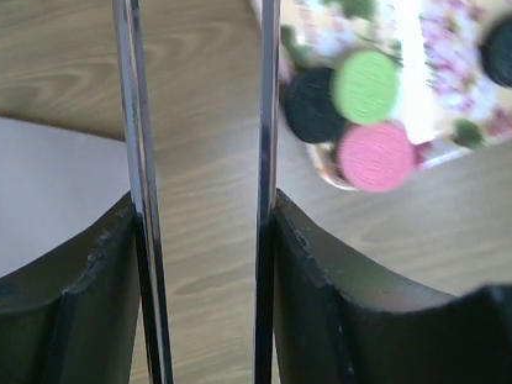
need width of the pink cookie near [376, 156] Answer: 4.9 centimetres.
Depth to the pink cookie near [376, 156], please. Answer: 29.7 centimetres.
